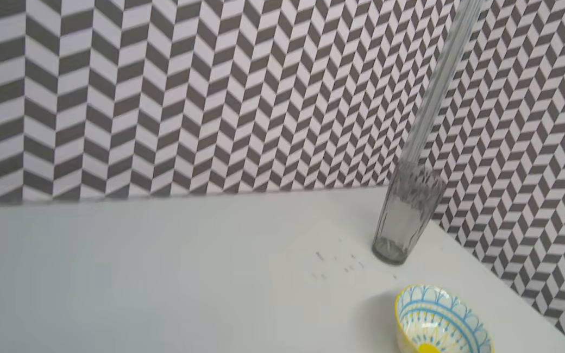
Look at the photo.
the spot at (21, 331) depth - 38.0 cm.
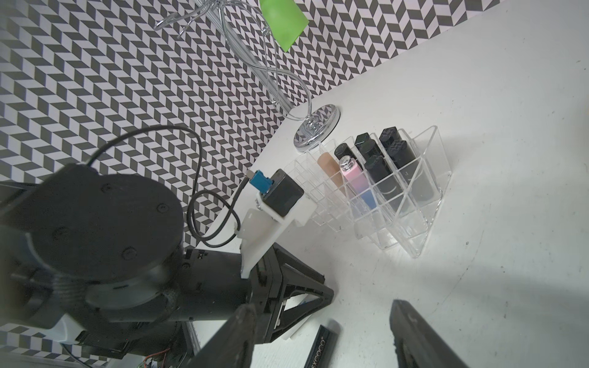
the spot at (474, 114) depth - 25.8 cm.
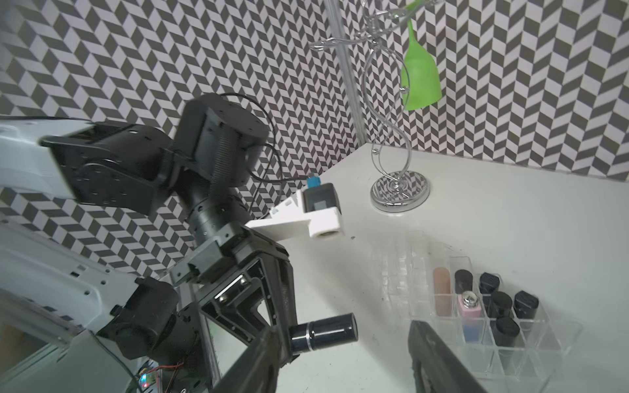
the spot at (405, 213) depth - 50.3 cm.
